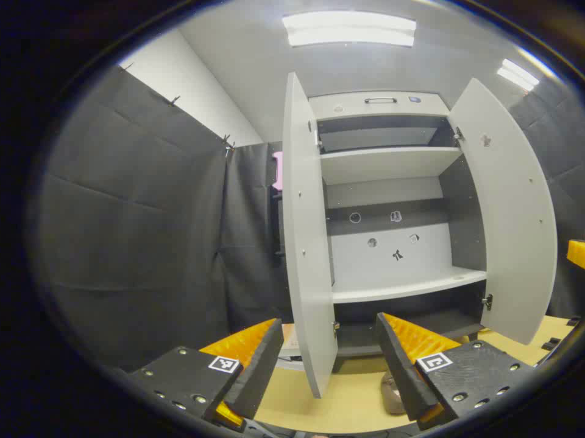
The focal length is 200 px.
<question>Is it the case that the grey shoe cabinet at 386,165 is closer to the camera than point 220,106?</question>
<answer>yes</answer>
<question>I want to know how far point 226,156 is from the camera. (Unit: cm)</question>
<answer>Estimated at 140 cm.</answer>
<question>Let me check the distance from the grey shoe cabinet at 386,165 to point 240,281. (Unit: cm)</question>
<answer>About 102 cm apart.</answer>
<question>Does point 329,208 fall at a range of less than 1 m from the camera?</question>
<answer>yes</answer>
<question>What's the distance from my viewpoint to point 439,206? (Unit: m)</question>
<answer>The camera is 0.64 m from point 439,206.</answer>
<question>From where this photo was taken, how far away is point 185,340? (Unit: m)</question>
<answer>Depth: 0.67 m.</answer>
